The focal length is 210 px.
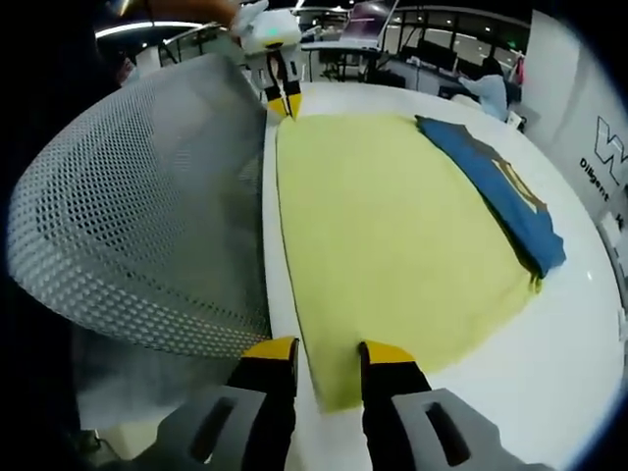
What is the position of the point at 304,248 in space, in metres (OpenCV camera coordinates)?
(-0.016, 0.002, 0.158)

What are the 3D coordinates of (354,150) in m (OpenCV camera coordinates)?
(0.036, -0.118, 0.238)

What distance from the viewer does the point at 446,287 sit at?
143 millimetres

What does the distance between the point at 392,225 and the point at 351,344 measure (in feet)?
0.346

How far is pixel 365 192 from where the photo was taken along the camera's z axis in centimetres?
19.5

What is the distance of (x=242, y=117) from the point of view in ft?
0.793

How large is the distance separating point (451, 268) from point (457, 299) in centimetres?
2.8

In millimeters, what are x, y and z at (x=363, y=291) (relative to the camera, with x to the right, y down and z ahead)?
(26, 32, 141)

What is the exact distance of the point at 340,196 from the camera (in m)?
0.191

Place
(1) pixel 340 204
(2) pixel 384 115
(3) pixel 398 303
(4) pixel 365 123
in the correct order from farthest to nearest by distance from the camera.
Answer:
(2) pixel 384 115 > (4) pixel 365 123 > (1) pixel 340 204 > (3) pixel 398 303

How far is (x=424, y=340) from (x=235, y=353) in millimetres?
121

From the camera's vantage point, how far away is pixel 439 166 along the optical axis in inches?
9.17

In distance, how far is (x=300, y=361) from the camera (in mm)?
115

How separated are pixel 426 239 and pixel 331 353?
122 millimetres

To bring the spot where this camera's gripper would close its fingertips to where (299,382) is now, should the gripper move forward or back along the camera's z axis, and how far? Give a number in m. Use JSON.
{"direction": "back", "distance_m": 0.022}

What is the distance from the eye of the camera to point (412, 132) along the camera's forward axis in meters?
0.283

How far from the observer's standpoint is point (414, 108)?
380 millimetres

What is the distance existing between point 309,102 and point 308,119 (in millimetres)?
99

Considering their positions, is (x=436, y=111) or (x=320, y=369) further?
(x=436, y=111)

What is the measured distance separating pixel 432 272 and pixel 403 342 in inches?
2.44

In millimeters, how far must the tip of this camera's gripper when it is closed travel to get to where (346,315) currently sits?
10

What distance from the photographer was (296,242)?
161 mm

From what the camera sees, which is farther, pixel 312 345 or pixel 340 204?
pixel 340 204

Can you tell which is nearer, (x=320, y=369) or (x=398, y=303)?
(x=320, y=369)

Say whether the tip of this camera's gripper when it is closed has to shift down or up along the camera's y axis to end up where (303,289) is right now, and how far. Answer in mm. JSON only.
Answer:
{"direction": "up", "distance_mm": 25}

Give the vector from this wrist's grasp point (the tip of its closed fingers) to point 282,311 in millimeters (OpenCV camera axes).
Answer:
(-40, -12, 4)

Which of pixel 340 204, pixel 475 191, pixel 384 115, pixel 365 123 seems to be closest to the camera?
pixel 340 204
